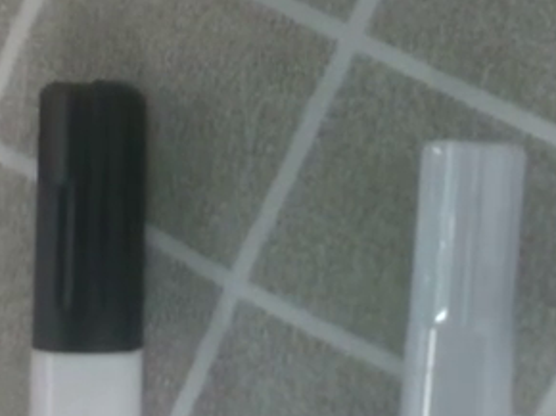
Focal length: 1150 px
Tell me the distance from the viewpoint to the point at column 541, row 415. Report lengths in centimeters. 16.1 centimeters
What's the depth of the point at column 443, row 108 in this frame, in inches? 6.5 inches
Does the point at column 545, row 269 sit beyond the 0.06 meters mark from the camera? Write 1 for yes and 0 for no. 1
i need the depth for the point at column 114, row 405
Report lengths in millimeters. 167 millimeters
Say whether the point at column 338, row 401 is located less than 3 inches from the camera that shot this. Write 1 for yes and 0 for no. 0
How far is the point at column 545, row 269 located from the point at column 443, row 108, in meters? 0.027 meters
